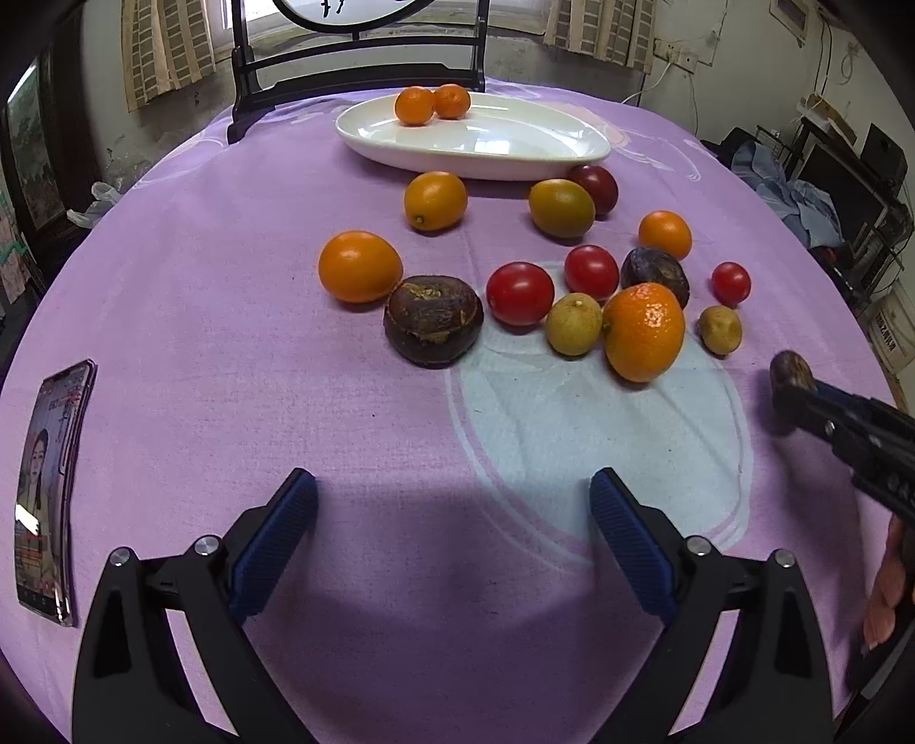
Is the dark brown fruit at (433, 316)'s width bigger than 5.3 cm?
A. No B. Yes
A.

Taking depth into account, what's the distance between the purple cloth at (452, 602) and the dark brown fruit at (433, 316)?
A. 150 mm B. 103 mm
B.

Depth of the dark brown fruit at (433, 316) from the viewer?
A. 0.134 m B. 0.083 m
A.

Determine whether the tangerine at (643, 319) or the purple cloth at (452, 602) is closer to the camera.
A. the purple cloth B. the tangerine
A.

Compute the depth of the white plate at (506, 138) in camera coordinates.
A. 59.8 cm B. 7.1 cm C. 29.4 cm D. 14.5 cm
C.

